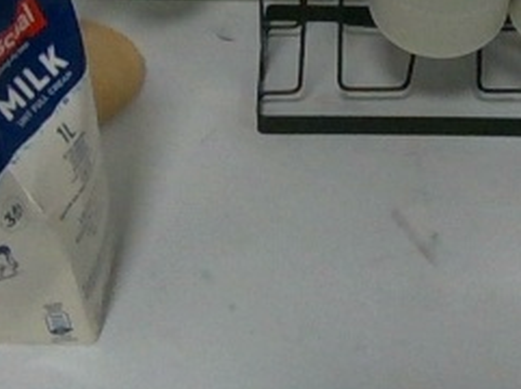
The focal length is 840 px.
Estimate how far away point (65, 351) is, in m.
0.384
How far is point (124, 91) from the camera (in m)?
0.536
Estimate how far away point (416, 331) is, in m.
0.406
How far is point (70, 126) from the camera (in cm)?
36.0
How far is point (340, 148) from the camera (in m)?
0.512
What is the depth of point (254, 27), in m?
0.587
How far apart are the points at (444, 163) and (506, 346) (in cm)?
12.7
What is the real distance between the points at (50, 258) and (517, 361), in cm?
22.4
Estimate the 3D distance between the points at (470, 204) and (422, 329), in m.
0.095
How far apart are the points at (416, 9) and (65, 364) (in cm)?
24.5
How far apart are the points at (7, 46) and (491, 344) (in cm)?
26.6
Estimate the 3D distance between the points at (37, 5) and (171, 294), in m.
0.168
